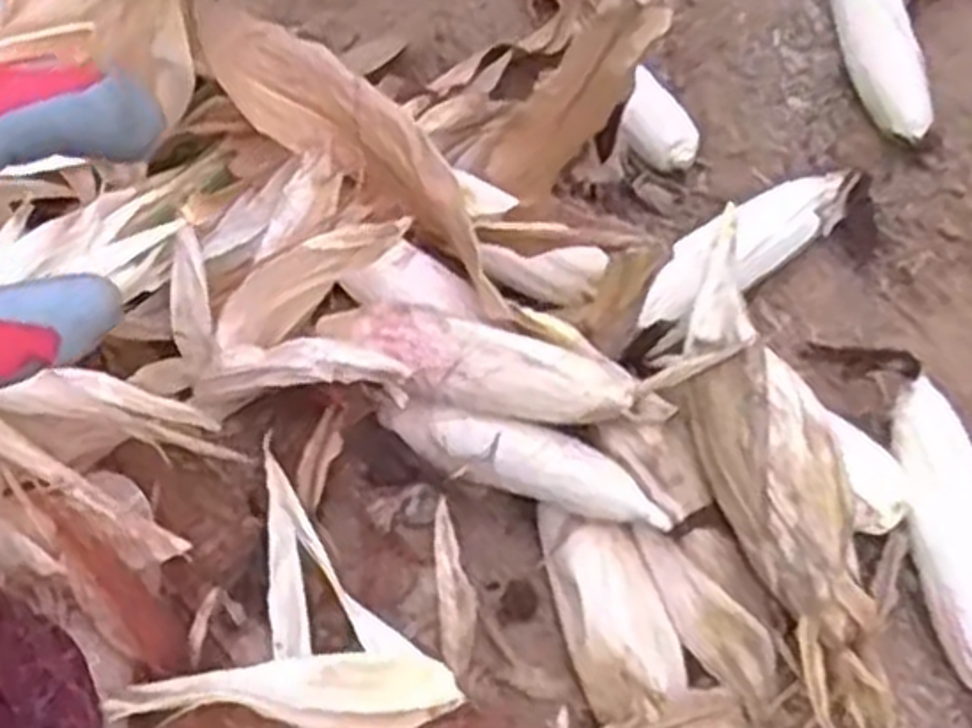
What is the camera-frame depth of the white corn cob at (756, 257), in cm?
84.8
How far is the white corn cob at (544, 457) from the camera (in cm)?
77.4
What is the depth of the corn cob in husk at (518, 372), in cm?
77.5
